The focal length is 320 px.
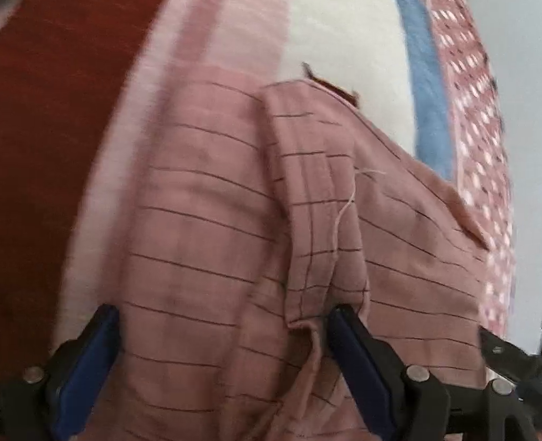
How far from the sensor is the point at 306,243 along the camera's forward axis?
0.10m

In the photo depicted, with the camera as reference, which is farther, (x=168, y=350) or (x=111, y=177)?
(x=111, y=177)

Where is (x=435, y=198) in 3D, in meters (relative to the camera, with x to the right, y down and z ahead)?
(0.100, -0.013, 0.177)

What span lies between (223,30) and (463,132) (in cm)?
32.2

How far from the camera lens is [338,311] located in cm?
10.9

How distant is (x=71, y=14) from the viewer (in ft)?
0.35

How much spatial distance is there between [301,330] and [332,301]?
16 mm

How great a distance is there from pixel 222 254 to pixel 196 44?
112 mm

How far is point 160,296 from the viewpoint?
0.312ft

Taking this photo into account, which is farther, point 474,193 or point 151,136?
point 474,193

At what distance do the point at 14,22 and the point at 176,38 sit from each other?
84 millimetres

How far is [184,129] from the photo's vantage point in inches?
4.16

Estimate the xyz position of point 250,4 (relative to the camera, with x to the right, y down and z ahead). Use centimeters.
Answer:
(-0.8, -13.4, 16.9)

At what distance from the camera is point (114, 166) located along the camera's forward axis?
4.65 inches

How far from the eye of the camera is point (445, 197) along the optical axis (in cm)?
18.4

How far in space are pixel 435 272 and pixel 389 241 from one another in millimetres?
43

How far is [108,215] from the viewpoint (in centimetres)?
11.5

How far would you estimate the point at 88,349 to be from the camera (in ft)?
0.24

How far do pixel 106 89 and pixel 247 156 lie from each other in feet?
0.23

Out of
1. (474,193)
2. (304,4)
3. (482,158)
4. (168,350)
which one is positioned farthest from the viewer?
(482,158)

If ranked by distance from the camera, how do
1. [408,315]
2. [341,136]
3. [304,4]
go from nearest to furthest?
[341,136]
[408,315]
[304,4]

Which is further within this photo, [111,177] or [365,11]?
[365,11]

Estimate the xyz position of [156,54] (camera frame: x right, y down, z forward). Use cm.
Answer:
(-5.2, -8.0, 13.2)
